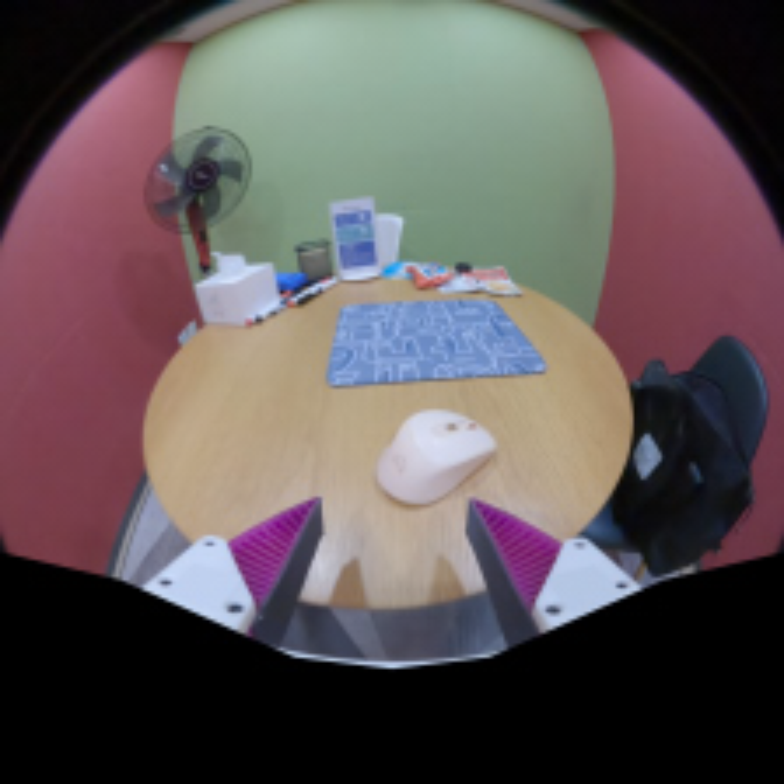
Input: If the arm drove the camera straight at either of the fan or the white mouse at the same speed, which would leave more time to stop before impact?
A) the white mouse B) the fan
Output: B)
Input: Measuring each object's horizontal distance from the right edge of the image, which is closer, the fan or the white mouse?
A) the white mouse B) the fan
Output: A)
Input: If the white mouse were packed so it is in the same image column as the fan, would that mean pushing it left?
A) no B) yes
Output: B)
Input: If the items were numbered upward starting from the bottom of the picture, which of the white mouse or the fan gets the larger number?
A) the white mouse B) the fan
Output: B)
